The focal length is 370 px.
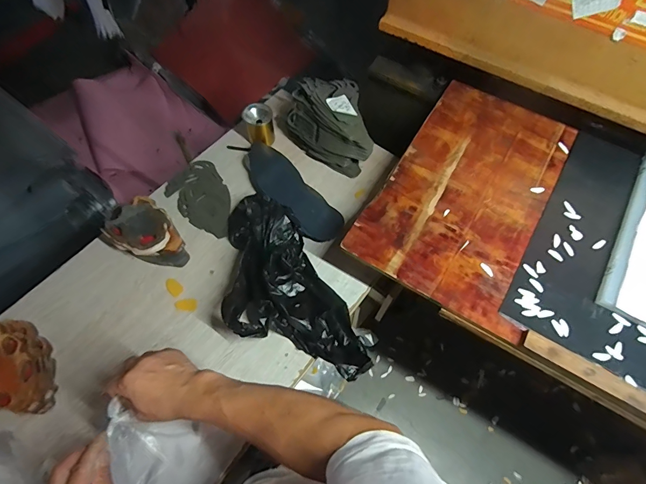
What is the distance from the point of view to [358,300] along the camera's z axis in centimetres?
81.5

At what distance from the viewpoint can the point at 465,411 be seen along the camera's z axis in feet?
4.604

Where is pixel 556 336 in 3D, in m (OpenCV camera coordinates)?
(0.420, 0.170, 0.641)

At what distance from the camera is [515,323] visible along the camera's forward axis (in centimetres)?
65.4

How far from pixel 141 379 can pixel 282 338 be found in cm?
33.1

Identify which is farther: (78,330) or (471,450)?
(471,450)

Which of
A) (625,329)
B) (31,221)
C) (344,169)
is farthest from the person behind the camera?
(31,221)

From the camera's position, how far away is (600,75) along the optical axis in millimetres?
713

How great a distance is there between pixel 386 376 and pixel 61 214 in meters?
1.303

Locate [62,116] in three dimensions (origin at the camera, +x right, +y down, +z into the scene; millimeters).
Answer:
(-1171, -569, 1723)

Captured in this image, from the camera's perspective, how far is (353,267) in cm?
85.7

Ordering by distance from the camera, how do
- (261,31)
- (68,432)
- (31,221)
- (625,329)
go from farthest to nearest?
(261,31), (31,221), (68,432), (625,329)

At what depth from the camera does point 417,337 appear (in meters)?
1.461

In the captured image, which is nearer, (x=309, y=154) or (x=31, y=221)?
(x=309, y=154)

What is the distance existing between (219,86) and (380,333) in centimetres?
133.7

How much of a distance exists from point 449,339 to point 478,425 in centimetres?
33.0

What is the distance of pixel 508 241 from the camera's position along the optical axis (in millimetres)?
729

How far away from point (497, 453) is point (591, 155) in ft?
3.618

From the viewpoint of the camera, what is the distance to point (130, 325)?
2.600ft

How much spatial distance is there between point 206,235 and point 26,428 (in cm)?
49.5

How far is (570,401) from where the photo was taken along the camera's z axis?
1.450m

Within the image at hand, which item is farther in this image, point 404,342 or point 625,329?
point 404,342

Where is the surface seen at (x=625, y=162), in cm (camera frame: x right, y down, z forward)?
(72.4, -19.1, 84.8)
